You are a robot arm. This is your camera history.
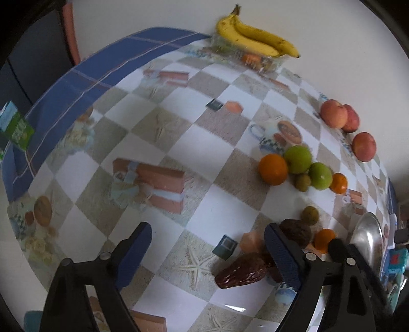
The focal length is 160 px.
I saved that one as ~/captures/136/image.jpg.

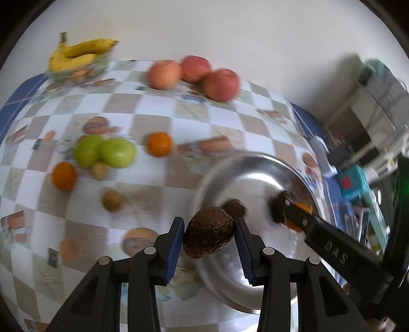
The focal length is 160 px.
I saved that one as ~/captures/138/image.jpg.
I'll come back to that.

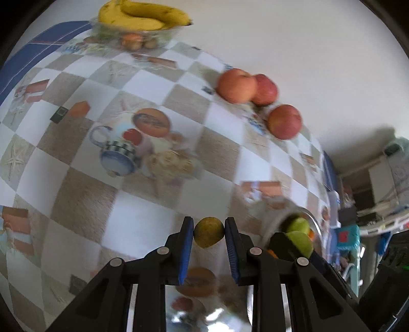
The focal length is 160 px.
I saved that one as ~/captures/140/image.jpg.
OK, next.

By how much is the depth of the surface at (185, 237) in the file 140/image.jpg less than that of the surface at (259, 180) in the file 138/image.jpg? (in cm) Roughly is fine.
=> 16
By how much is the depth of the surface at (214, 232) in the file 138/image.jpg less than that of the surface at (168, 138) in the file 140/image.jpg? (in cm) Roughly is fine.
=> 8
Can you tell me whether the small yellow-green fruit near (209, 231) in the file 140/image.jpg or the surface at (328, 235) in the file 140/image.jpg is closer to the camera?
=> small yellow-green fruit near (209, 231) in the file 140/image.jpg
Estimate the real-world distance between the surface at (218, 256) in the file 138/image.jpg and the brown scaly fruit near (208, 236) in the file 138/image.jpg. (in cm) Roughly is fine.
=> 9
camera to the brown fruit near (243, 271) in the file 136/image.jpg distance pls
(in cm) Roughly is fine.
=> 13
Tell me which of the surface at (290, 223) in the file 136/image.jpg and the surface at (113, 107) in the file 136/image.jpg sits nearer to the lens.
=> surface at (290, 223) in the file 136/image.jpg
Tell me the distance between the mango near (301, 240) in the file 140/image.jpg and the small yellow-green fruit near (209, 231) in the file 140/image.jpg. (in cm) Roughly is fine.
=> 9
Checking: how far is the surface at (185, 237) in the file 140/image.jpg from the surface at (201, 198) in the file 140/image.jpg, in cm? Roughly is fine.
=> 10
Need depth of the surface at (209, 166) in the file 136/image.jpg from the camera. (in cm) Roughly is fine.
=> 19
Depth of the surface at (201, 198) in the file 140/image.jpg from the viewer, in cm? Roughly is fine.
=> 19
